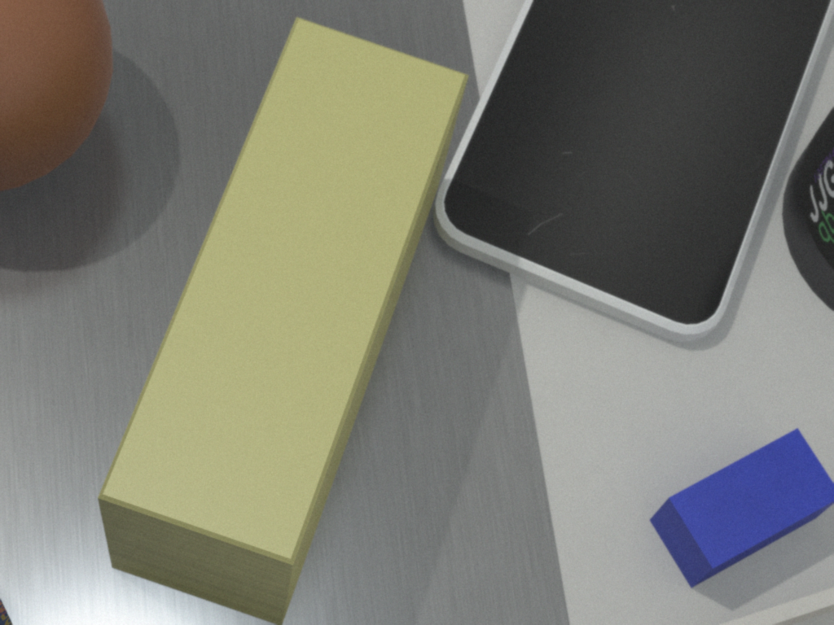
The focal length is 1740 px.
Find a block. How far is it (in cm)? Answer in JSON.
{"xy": [744, 507], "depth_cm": 40.2}
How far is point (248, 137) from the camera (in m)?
0.38
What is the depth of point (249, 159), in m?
0.38
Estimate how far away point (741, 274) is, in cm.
44.6
